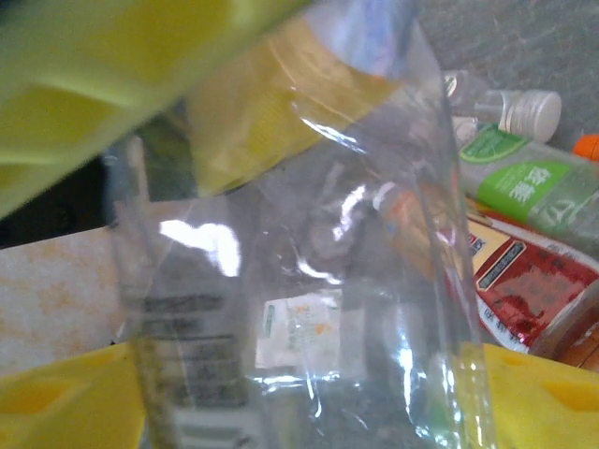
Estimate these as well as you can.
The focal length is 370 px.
**Question:** depth of pixel 41,391
Use a full sentence.
**Answer:** The z-distance from the camera to pixel 41,391 is 7.2 cm.

**Question:** Is pixel 515,21 further away from the camera than pixel 83,239?
**Answer:** No.

**Question:** distance from camera to pixel 506,71? Use a full sentence.
**Answer:** The estimated depth of pixel 506,71 from the camera is 36.1 cm.

**Question:** Could you figure out which of pixel 85,406 and pixel 9,261 is farther away? Use a full sentence.
**Answer:** Of the two, pixel 85,406 and pixel 9,261, the farther is pixel 9,261.

